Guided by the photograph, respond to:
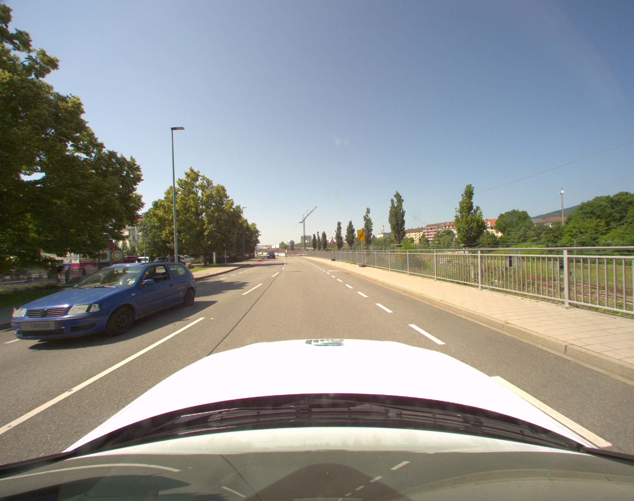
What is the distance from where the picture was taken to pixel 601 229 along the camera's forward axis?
226ft

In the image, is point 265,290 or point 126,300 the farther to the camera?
point 265,290

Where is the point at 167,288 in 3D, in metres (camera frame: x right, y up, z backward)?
(-3.96, -0.99, -6.11)

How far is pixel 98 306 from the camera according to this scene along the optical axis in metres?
4.36

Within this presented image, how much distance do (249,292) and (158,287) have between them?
353 cm

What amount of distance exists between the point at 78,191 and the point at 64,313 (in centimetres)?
750

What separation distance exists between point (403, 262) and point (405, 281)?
322 centimetres

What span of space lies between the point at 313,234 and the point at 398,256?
5282 cm

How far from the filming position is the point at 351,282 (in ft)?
37.0

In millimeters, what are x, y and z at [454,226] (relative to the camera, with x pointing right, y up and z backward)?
(5860, 971, -10421)

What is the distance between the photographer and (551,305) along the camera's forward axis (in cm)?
539

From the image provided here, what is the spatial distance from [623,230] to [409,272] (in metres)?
90.3

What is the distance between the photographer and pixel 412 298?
7.33 meters

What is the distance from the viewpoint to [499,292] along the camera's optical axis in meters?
6.96

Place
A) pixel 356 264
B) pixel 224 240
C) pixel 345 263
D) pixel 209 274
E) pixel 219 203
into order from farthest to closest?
pixel 224 240 → pixel 219 203 → pixel 345 263 → pixel 356 264 → pixel 209 274

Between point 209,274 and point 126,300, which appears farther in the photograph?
point 209,274

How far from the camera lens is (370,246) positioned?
24.0 metres

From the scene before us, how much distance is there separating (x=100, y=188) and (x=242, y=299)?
25.4 feet

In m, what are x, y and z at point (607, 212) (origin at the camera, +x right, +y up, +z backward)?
(84.13, 10.49, -69.74)

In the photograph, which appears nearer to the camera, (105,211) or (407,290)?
(407,290)

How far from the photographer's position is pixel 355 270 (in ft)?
53.4

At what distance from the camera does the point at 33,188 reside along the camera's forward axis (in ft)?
33.5

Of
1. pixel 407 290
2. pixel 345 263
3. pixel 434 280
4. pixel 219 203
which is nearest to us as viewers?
pixel 407 290
